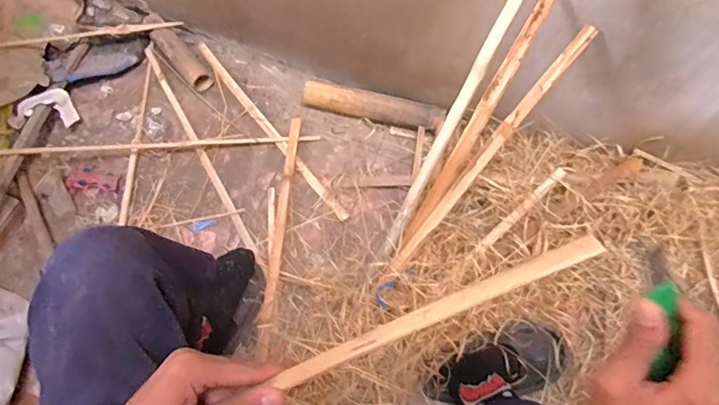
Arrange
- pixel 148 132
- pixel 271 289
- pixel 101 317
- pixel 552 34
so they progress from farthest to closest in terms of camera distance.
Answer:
pixel 148 132
pixel 271 289
pixel 552 34
pixel 101 317

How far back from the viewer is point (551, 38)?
89.8cm

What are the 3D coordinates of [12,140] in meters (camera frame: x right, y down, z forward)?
(-0.791, -0.140, 1.052)

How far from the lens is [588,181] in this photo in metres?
1.041

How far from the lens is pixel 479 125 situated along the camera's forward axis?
2.844 feet

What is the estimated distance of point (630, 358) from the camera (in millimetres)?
341

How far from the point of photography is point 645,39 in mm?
853

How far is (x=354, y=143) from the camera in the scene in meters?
1.164

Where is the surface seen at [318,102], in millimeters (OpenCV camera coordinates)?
(-102, -242, 1167)

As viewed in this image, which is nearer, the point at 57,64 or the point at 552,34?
the point at 552,34

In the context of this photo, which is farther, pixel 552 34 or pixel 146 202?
pixel 146 202

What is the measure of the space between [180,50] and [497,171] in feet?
2.746

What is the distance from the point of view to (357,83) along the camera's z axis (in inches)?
48.32

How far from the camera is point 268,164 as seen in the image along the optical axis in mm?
1127

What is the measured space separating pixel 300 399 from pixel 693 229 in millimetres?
836

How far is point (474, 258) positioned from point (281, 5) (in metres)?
0.714

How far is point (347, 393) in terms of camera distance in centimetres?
87.4

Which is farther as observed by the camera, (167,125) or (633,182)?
(167,125)

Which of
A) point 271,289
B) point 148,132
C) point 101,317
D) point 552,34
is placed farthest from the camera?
point 148,132

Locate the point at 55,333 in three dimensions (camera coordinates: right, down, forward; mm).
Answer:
(-307, 132, 464)

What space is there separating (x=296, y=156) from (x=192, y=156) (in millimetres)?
245

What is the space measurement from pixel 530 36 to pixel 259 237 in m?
0.659

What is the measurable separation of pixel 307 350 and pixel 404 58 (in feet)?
2.189
